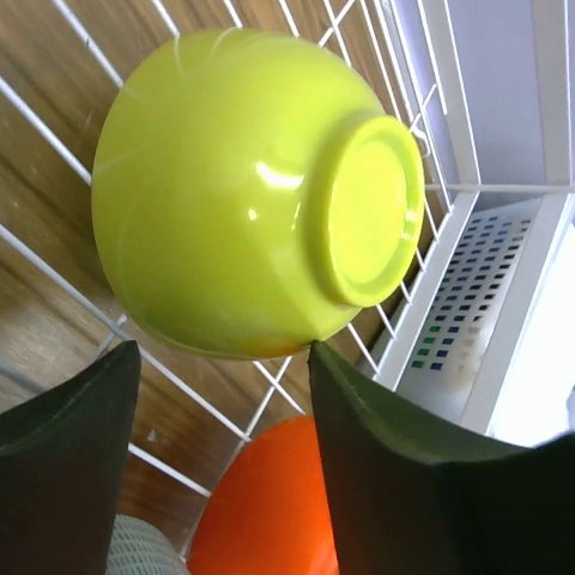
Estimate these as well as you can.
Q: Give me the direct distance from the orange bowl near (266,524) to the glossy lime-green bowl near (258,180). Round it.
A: 13 cm.
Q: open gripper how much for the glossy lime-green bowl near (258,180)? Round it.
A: 10 cm.
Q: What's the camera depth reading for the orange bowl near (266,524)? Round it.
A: 17 cm.
